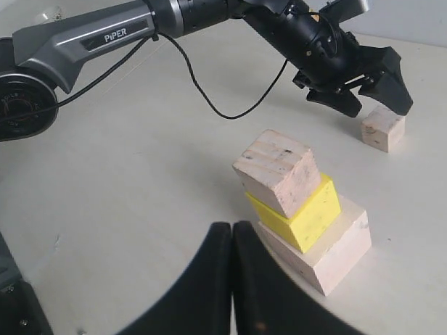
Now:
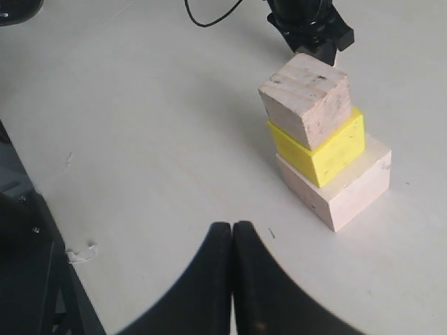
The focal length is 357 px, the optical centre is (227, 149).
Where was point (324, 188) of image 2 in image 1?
[308, 253]
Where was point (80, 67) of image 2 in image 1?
[68, 149]
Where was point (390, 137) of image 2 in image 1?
[367, 194]
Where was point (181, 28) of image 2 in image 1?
[163, 105]
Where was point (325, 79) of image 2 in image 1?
[291, 152]
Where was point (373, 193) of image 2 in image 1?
[357, 252]
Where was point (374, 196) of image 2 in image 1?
[358, 256]
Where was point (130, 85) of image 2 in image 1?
[117, 162]
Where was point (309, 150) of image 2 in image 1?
[286, 218]
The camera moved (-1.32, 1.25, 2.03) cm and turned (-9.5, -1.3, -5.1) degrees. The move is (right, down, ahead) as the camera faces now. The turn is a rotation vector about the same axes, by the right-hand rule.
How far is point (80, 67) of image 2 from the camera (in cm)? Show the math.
In image 1: (68, 149)
Lens distortion: small
Corrected for the turn = (68, 149) rotated by (9.5, 1.3, 5.1) degrees = (78, 76)
Shift in y = 76 - 67 = 9 px, too small to triangulate
Depth ≈ 75.8 cm
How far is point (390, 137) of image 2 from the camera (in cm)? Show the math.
In image 1: (367, 194)
Lens distortion: small
Corrected for the turn = (367, 194) rotated by (9.5, 1.3, 5.1) degrees = (373, 147)
Shift in x = 373 - 390 = -17 px
Pixels from centre = 373 - 227 = 146 px
Depth = (focal length × move right - pixels from centre × move ahead) / shift = (357 × (-1.32) - 146 × 2.03) / (-17) = (-471.24 - 296.38) / (-17) = -767.62 / (-17) = 45.2 cm
